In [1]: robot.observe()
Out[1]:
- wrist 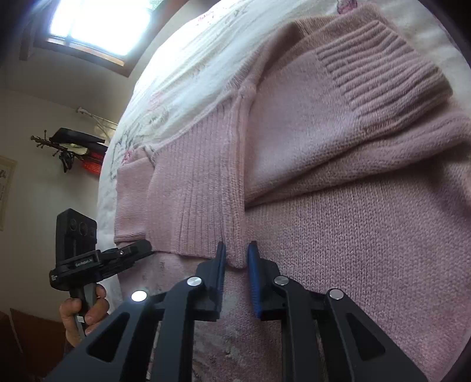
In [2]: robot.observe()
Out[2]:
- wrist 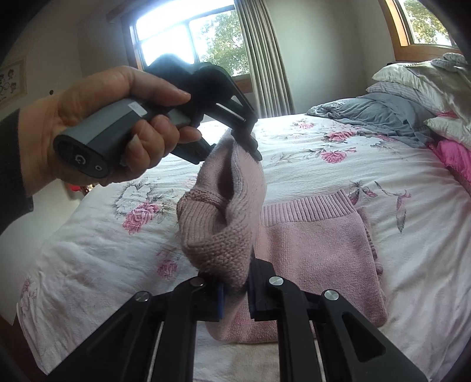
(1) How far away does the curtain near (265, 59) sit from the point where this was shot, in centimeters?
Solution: Relative to the camera, the curtain near (265, 59) sits at a depth of 130.2 centimeters.
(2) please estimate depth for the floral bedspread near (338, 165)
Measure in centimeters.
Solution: Along the camera's viewing axis, the floral bedspread near (338, 165) is 43.0 centimeters out.
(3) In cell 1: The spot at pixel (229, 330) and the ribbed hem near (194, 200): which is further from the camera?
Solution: Comparing the spot at pixel (229, 330) with the ribbed hem near (194, 200), the object at greater depth is the ribbed hem near (194, 200).
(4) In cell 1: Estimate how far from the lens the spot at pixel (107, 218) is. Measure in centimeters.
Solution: The camera is separated from the spot at pixel (107, 218) by 40.3 centimeters.
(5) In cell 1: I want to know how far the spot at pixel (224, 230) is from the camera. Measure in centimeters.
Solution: Judging by eye, the spot at pixel (224, 230) is 13.2 centimeters from the camera.
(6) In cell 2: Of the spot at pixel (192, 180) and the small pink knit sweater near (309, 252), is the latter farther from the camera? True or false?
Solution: False
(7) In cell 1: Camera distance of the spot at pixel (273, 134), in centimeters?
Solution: The distance between the lens and the spot at pixel (273, 134) is 12.7 centimeters.
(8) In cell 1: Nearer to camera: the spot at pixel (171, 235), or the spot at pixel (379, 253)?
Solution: Comparing how far the spot at pixel (171, 235) and the spot at pixel (379, 253) are from the camera, the nearer is the spot at pixel (379, 253).
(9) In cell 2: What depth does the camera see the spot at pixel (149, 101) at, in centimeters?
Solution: The spot at pixel (149, 101) appears at a camera distance of 12.5 centimeters.
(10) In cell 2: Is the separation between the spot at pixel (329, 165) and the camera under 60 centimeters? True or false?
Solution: True
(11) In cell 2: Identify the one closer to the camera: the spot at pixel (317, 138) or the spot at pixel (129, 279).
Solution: Of the two, the spot at pixel (317, 138) and the spot at pixel (129, 279), the one nearest the camera is the spot at pixel (129, 279).
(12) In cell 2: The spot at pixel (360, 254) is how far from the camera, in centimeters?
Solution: The distance from the camera to the spot at pixel (360, 254) is 22.8 centimeters.
